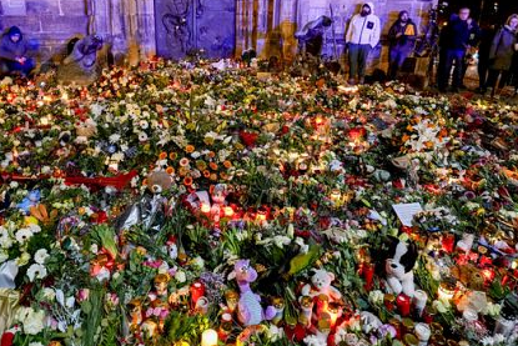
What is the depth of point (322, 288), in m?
3.021
